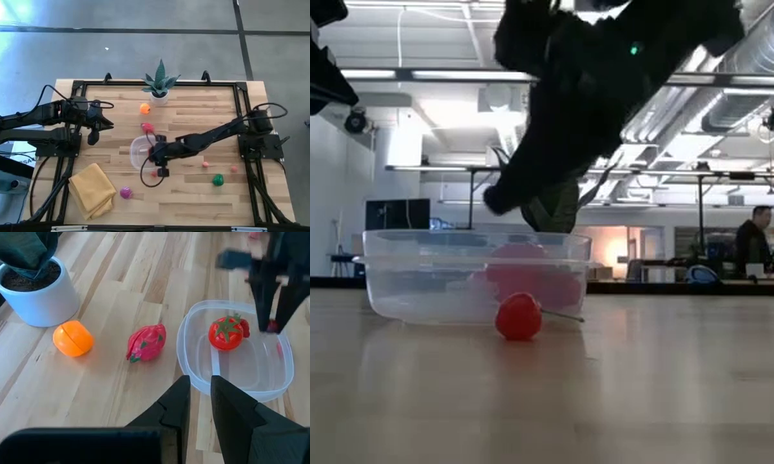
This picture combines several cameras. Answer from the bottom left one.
How far does the hand need to go straight ahead to be even with the orange ball at column 73, row 339?
[1] 181 mm [2] 256 mm [3] 361 mm [4] 129 mm
[1]
what's the side-to-side gap from the fingers to the pink-red dragon fruit at column 146, row 343
[1] 67 mm to the right [2] 67 mm to the left
[2]
What's the left-right separation from the fingertips to the orange ball at column 73, row 339?
[1] 166 mm to the left [2] 166 mm to the right
[1]
I need the approach-axis distance from the fingertips to the pink-red dragon fruit at column 146, row 343.
[1] 322 mm [2] 190 mm [3] 545 mm [4] 922 mm
[2]
